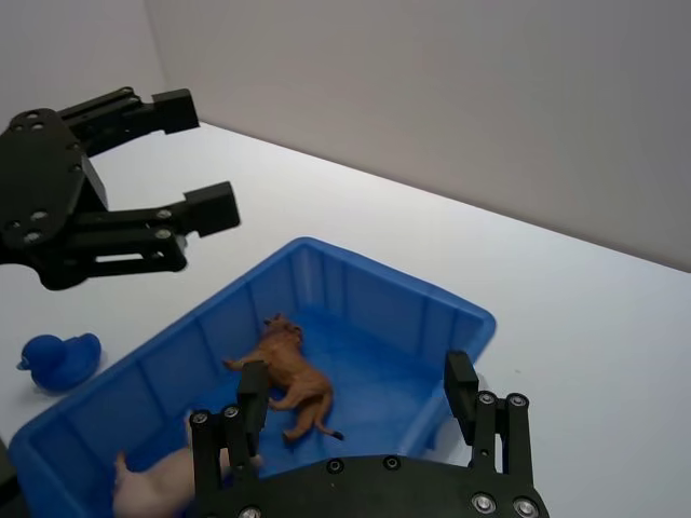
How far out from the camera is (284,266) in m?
0.35

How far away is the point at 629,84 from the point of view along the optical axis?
1.259ft

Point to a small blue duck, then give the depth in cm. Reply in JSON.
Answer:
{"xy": [61, 359], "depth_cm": 31.9}

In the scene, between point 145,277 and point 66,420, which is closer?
point 66,420

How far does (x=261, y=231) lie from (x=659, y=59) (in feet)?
1.37

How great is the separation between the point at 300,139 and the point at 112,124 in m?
0.49

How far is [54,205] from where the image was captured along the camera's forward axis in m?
0.15

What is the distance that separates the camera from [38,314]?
1.325 feet

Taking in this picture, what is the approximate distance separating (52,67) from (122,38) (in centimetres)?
12.7

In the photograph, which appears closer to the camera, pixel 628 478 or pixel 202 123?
pixel 628 478

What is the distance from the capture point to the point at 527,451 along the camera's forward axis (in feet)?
0.44

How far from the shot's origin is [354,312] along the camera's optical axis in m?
0.36

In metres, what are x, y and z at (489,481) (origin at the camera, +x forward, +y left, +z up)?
(0.106, -0.037, -0.056)

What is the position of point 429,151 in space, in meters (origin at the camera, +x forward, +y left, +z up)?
(0.547, -0.110, 0.139)

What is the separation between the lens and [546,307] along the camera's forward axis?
39.1cm

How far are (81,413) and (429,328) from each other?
232 millimetres

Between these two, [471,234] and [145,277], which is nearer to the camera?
[145,277]

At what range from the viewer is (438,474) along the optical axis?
0.11 m
